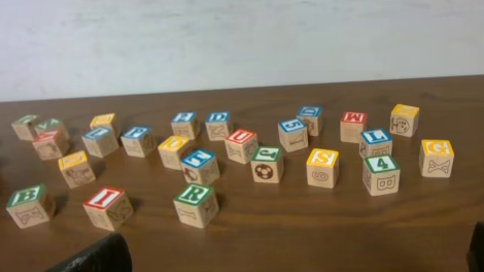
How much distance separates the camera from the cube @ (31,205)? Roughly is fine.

Somewhere near 14in.

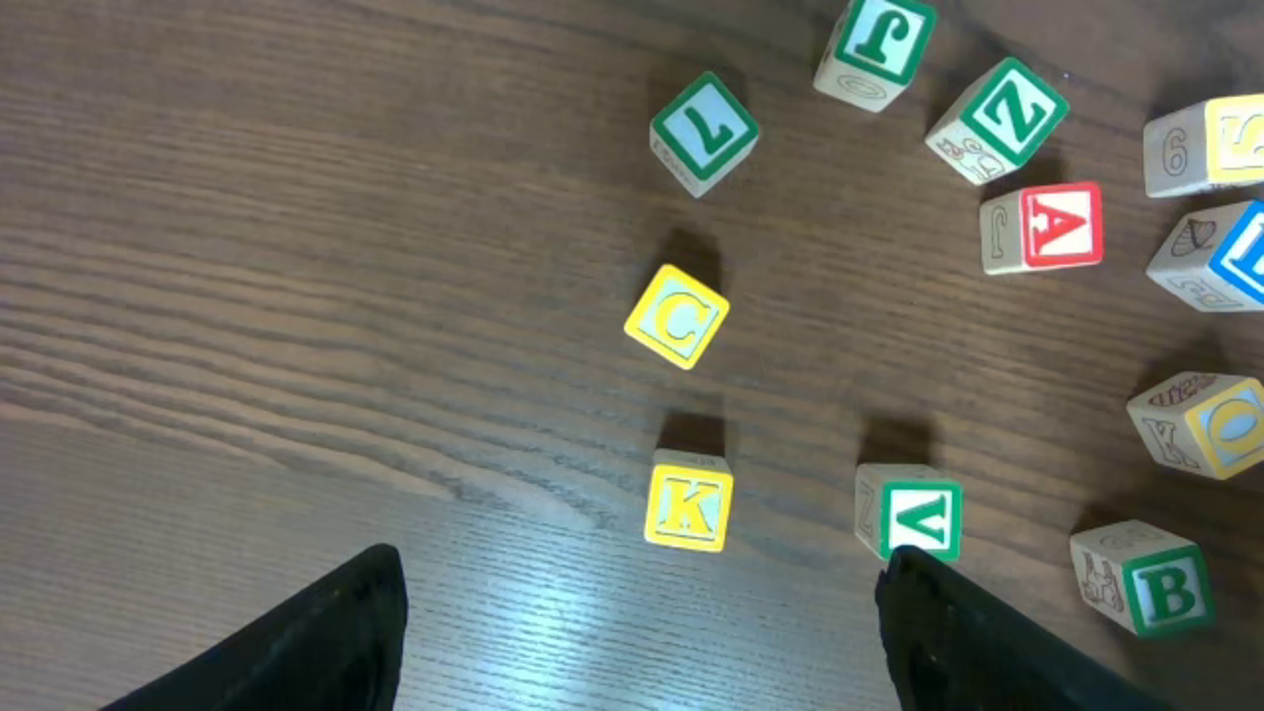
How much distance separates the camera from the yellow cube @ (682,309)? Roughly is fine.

Somewhere near 9in.

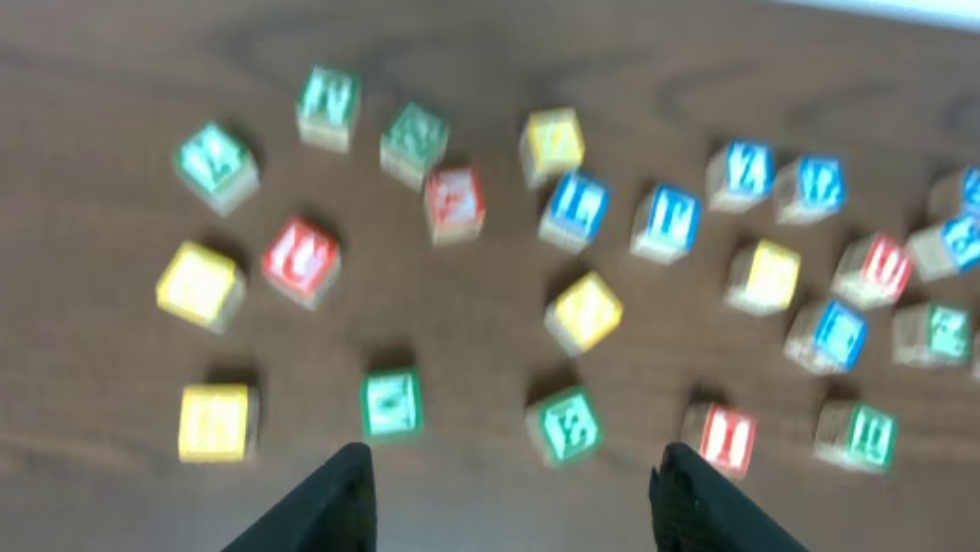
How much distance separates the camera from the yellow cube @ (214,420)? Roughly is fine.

Somewhere near 12in.

